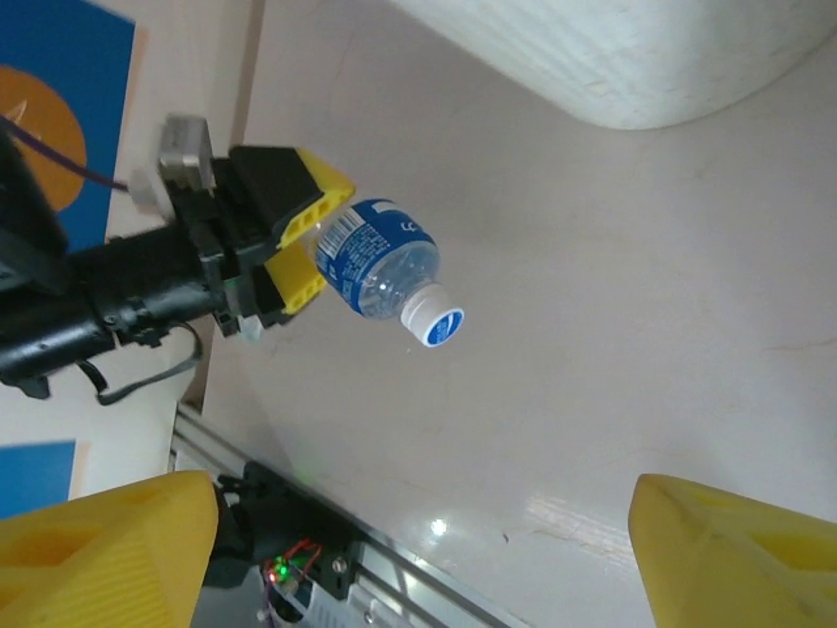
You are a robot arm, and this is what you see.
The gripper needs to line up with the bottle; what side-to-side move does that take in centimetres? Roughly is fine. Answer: left by 2
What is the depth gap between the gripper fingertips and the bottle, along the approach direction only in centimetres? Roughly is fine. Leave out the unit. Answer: 19
